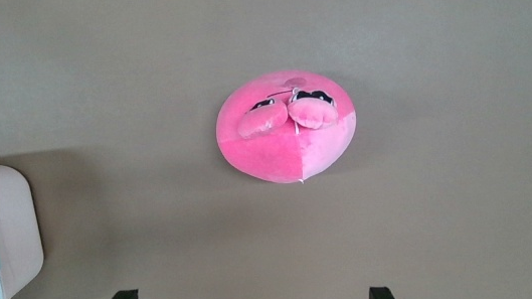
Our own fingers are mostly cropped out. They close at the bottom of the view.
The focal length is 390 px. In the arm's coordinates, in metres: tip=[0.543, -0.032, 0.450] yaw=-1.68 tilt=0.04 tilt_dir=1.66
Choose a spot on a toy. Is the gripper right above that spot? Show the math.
Toy: pixel (287, 137)
Where the gripper would land: (279, 170)
Offset right in the picture ≈ 0.009 m
Offset up in the picture ≈ 0.042 m
Picture right, in the arm's axes = (cos(yaw), sin(yaw)) = (cos(-1.68), sin(-1.68)) = (-0.109, -0.994)
Picture up, in the arm's axes = (-sin(yaw), cos(yaw)) = (0.994, -0.109)
Move = offset right × picture right + offset up × picture up = 0.009 × (-0.109, -0.994) + 0.042 × (0.994, -0.109) = (0.041, -0.014) m
New position = tip + move = (0.543, -0.032) + (0.041, -0.014) = (0.584, -0.046) m
Length of the move = √(0.041² + (-0.014)²) = 0.043 m
Lined up (within 0.02 m)? 0.043 ≥ 0.02, so no
